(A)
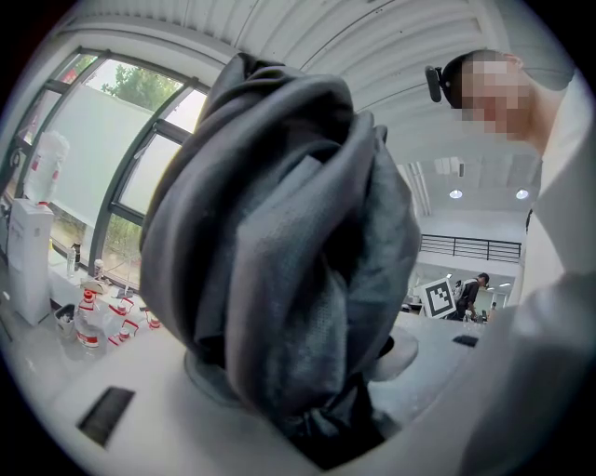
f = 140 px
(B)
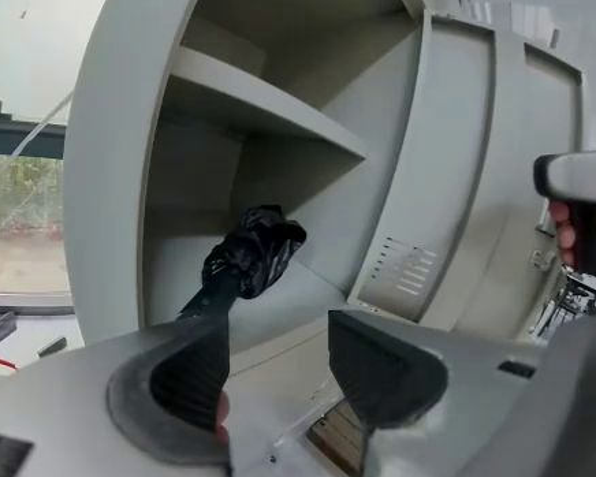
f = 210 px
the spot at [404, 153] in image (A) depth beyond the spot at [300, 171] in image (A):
1199 millimetres
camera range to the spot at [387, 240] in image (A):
79 millimetres
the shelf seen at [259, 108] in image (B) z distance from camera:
142 millimetres
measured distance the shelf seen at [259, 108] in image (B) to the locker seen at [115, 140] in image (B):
120 millimetres
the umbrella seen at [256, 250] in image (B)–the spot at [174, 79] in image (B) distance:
173 millimetres
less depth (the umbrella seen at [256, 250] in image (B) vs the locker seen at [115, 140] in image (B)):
The locker
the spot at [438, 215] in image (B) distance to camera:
227 millimetres
